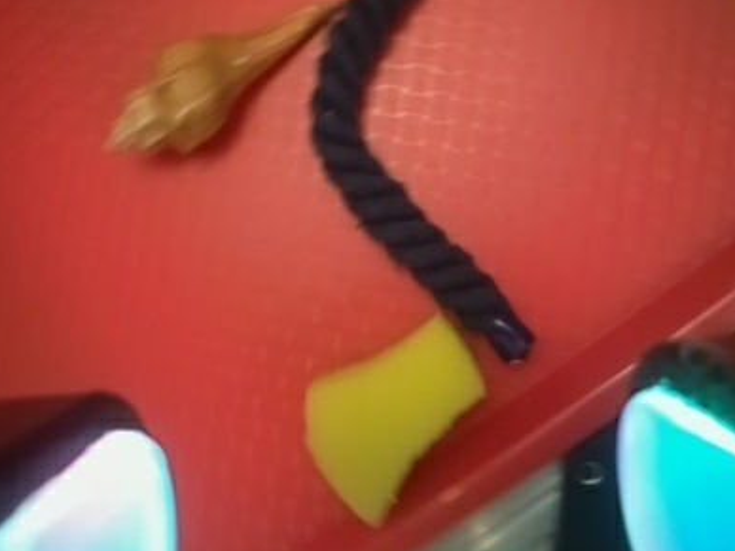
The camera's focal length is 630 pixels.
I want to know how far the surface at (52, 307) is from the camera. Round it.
Roughly 0.23 metres.
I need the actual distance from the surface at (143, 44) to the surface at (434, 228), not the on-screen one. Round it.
Roughly 0.13 metres.
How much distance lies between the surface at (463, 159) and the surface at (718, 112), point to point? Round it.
Roughly 0.09 metres.
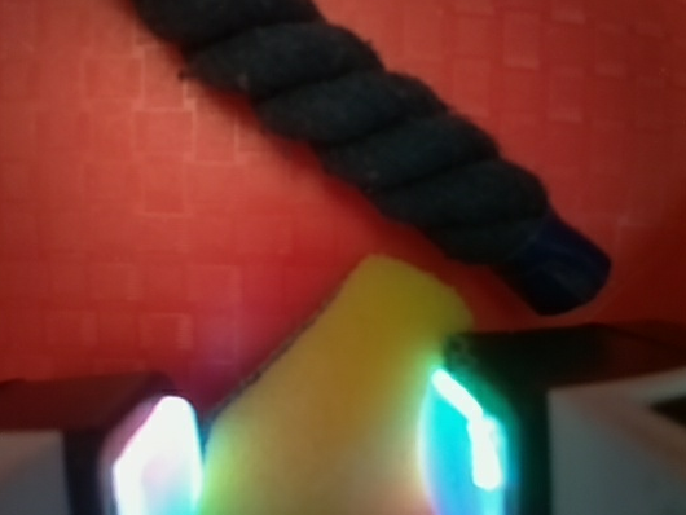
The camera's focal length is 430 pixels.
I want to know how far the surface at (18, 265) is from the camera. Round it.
Roughly 0.08 metres.
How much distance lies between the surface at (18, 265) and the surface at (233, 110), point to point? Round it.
Roughly 0.05 metres.
